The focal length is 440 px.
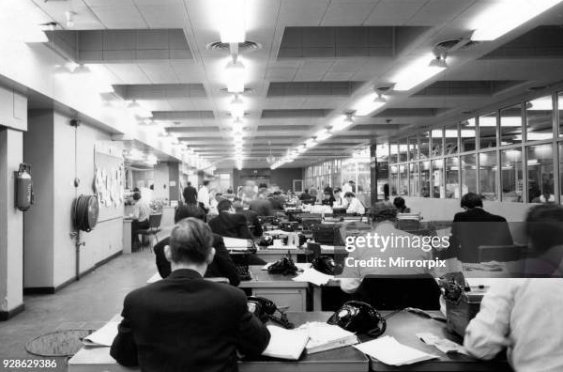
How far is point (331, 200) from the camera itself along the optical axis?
42.4ft

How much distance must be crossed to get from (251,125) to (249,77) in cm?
469

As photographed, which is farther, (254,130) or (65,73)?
(254,130)

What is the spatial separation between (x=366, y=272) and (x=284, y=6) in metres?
2.52

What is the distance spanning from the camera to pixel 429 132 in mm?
12158

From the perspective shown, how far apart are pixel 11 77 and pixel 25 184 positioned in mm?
1231

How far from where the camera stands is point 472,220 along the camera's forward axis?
519cm

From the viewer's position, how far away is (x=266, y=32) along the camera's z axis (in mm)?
4625

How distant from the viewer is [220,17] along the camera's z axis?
4.09 metres

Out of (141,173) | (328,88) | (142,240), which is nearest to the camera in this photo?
(328,88)

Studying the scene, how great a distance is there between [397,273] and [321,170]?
941 inches

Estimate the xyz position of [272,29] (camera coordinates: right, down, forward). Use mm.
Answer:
(-92, -1623, 4547)

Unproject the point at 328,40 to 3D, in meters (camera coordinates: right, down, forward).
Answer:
(0.59, -1.79, 5.42)

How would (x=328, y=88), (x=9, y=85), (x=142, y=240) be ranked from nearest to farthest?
(x=9, y=85) < (x=328, y=88) < (x=142, y=240)

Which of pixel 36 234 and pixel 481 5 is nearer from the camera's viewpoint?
pixel 481 5

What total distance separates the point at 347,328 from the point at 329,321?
125 millimetres

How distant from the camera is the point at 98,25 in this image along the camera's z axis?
447cm

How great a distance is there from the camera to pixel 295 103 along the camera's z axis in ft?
27.9

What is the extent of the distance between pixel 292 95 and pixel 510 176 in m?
4.40

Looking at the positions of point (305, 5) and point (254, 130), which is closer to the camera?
point (305, 5)

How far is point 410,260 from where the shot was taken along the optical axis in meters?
2.99

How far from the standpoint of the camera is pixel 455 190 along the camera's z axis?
10506 mm

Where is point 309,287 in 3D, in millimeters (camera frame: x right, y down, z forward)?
(224, 823, 3535)
